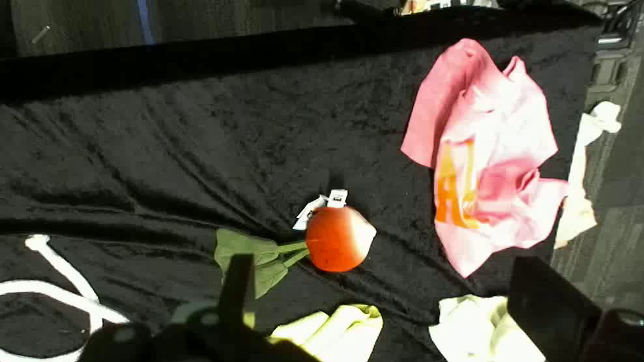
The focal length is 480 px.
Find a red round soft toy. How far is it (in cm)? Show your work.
Position in the image: (339, 230)
Edge pixels: (306, 239), (372, 239)
Size in pixels = 372 − 306 = 66 px
Physical size ≈ 7.8 cm
Depth = focal length × physical size / size in pixels = 480 × 7.8 / 66 = 56.7 cm
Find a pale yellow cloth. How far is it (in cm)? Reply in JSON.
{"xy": [484, 345], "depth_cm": 69.3}
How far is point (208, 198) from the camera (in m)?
0.563
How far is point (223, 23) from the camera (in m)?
1.306
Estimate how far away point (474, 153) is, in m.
0.543
